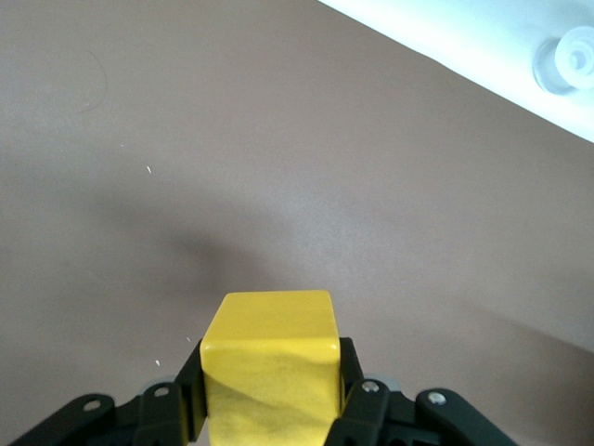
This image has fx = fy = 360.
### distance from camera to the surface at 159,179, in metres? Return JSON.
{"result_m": 0.320}

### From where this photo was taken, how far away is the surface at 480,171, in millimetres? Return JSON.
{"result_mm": 348}

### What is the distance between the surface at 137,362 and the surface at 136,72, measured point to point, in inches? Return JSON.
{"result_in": 10.2}

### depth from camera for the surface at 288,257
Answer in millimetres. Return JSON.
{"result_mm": 330}

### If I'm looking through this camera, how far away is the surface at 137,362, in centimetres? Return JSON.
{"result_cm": 31.5}

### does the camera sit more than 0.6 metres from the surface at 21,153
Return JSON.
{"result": false}

